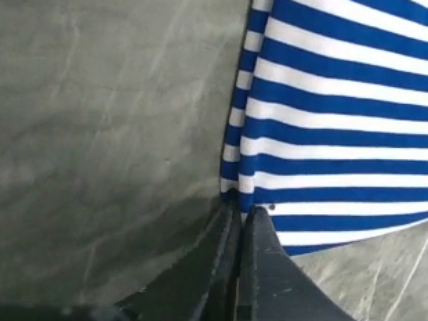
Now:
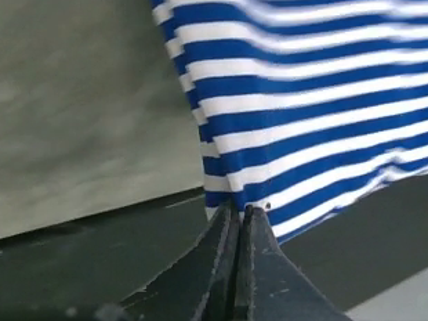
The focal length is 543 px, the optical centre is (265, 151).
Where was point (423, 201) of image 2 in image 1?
out of view
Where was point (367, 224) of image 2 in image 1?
out of view
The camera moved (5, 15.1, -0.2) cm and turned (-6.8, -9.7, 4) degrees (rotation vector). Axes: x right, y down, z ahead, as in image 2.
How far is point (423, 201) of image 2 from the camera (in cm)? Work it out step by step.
Match in image 1: out of view, so can't triangulate
Depth ≈ 37.5 cm
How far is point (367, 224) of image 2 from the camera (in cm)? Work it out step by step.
Match in image 1: out of view, so can't triangulate
Depth ≈ 34.2 cm
